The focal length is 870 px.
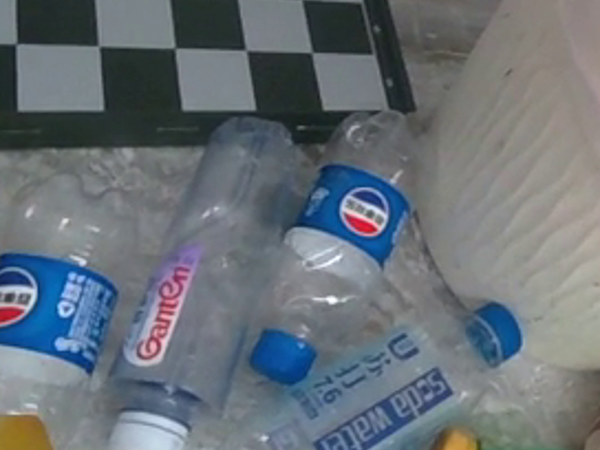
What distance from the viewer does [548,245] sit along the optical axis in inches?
16.50

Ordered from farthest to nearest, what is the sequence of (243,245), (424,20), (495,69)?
(424,20)
(243,245)
(495,69)

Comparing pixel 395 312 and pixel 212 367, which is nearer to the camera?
pixel 212 367

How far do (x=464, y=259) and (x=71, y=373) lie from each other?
21.2 centimetres

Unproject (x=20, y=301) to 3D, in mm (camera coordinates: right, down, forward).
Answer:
(-117, 31, 405)

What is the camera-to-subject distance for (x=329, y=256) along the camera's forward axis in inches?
18.03

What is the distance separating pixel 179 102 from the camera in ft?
1.591

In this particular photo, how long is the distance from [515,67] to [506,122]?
28 mm

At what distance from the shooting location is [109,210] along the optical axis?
1.420 ft

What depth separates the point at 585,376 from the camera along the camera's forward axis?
0.524 m

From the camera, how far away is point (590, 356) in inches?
19.36

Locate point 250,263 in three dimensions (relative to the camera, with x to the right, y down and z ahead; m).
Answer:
(-0.023, 0.019, 0.453)

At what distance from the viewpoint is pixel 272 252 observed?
1.534 ft

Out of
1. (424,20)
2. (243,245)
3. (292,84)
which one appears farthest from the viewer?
(424,20)

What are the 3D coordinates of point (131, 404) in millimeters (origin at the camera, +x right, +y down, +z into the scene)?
(-73, 79, 419)

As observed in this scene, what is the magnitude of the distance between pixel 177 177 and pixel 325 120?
0.292ft

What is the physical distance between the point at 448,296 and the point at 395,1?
0.222m

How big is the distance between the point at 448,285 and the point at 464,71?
13.0 cm

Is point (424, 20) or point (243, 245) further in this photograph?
point (424, 20)

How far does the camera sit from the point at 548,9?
0.362 meters

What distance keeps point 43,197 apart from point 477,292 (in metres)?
0.235

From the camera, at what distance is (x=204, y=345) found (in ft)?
1.388
